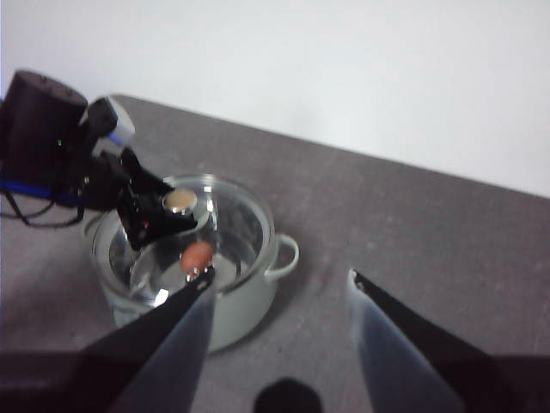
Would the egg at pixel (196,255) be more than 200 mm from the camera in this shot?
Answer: Yes.
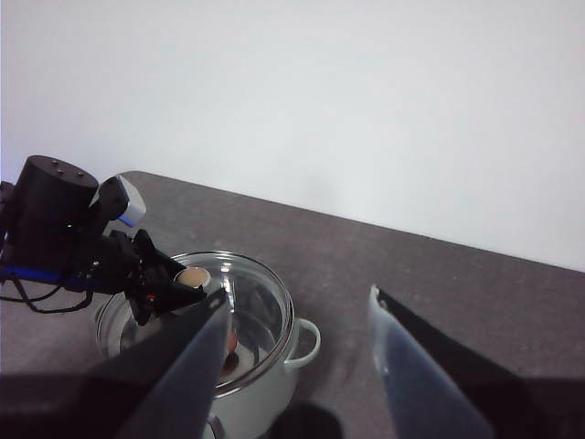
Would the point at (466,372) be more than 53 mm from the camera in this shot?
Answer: Yes.
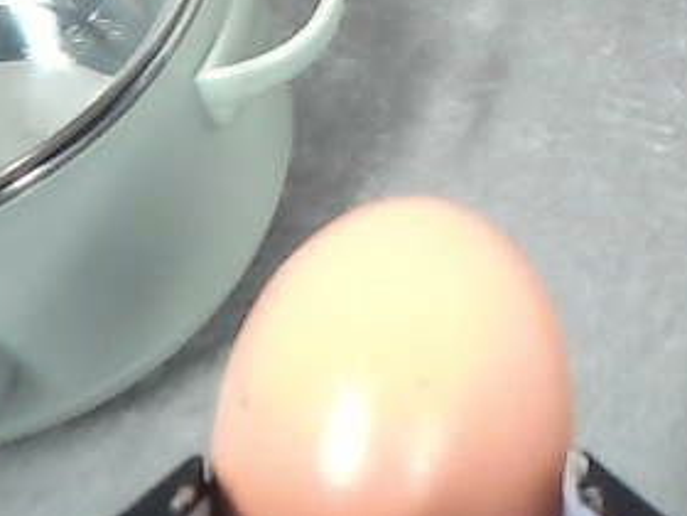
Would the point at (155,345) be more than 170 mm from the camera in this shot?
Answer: Yes.
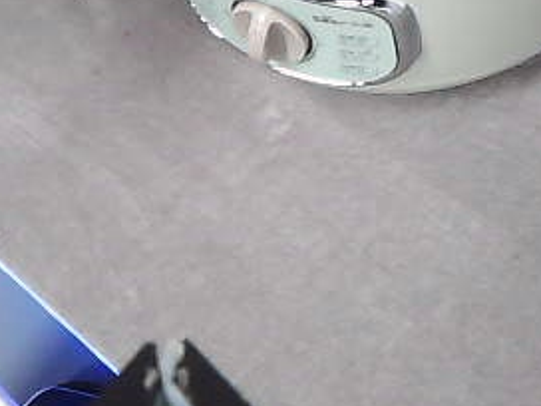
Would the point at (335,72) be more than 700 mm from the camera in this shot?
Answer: No.
